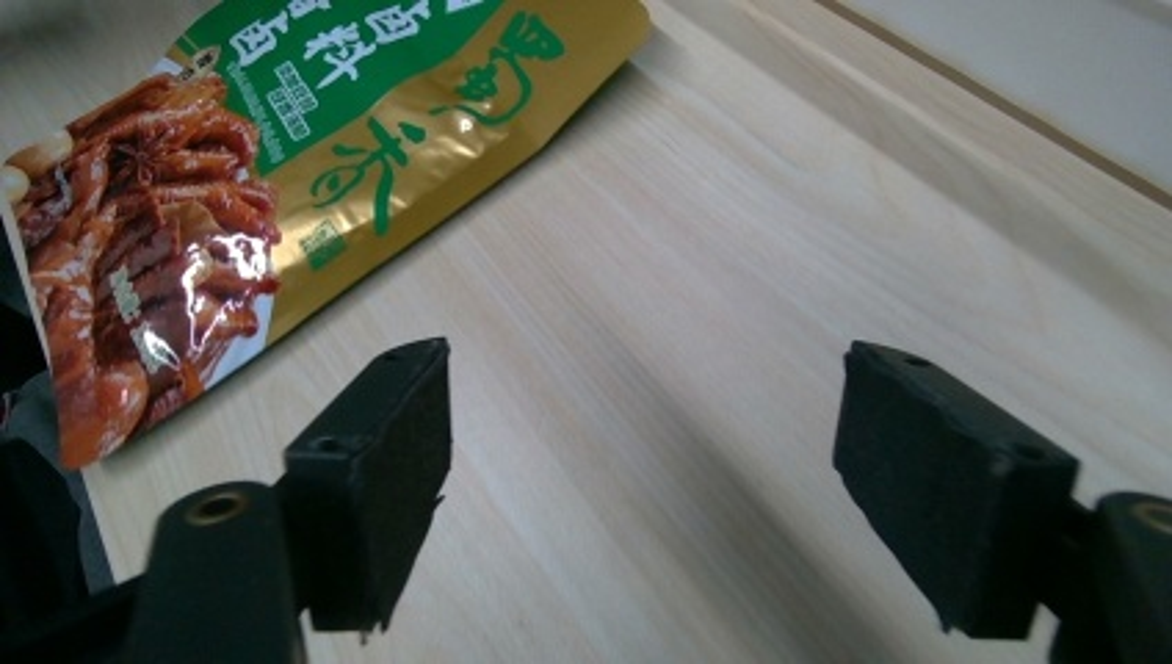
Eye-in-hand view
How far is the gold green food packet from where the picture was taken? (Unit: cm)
The depth is 21.0 centimeters.
